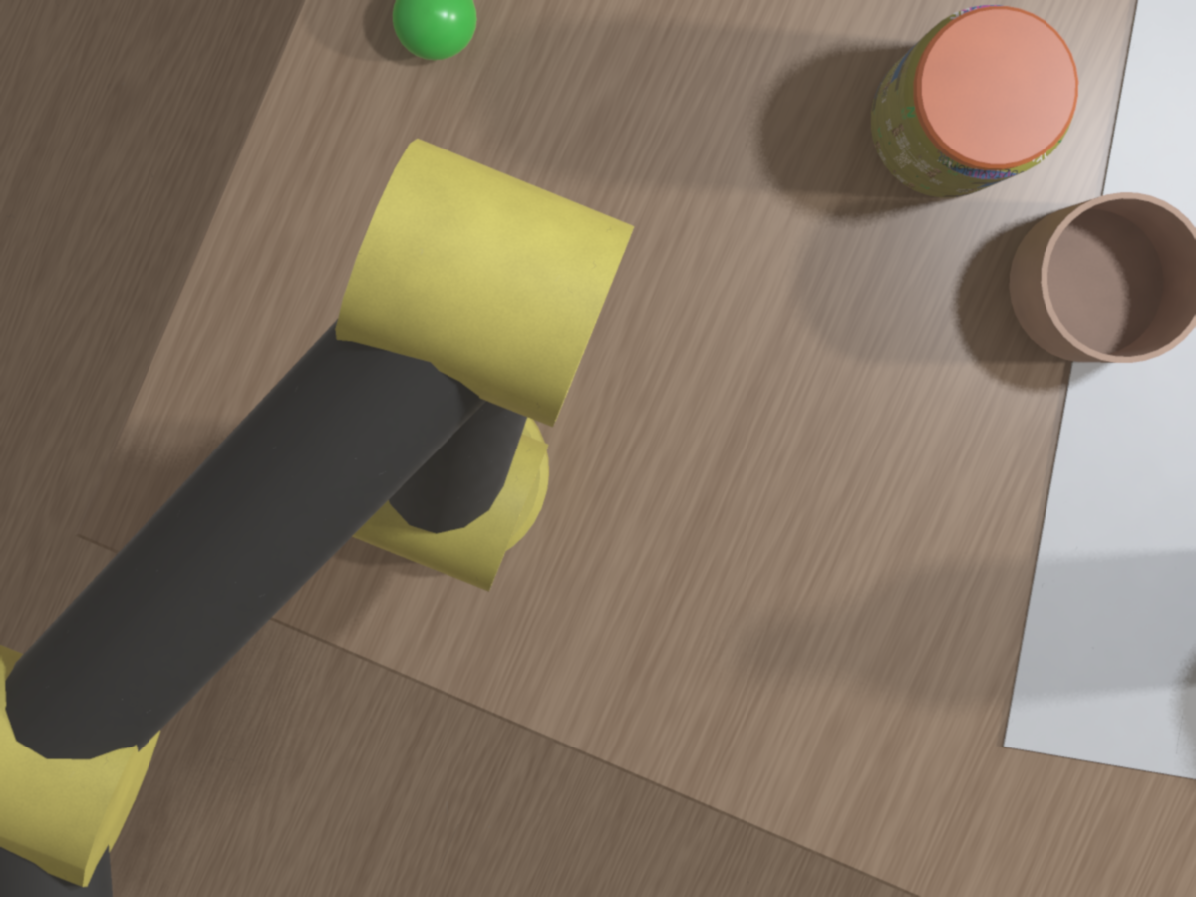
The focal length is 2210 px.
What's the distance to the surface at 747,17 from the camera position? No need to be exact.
Approx. 115 centimeters.

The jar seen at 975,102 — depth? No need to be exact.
Approx. 100 centimeters.

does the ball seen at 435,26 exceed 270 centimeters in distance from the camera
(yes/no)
No.

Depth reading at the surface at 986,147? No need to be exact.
Approx. 100 centimeters.

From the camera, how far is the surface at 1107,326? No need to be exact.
Approx. 115 centimeters.

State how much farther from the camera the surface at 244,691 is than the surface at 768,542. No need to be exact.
Approx. 74 centimeters.

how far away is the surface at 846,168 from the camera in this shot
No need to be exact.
Approx. 115 centimeters.

